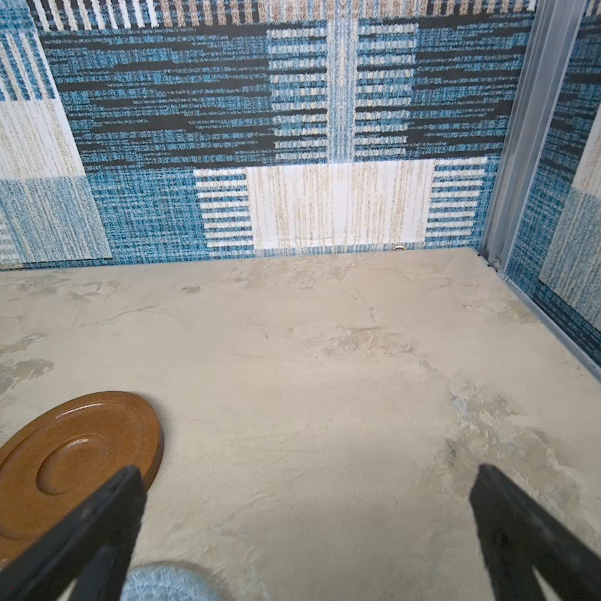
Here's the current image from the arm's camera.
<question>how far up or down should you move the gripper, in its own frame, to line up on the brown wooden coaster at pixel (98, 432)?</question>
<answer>down 101 mm</answer>
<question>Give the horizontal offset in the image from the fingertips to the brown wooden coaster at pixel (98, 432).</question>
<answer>left 152 mm</answer>
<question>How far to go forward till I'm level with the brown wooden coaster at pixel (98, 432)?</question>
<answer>113 mm</answer>
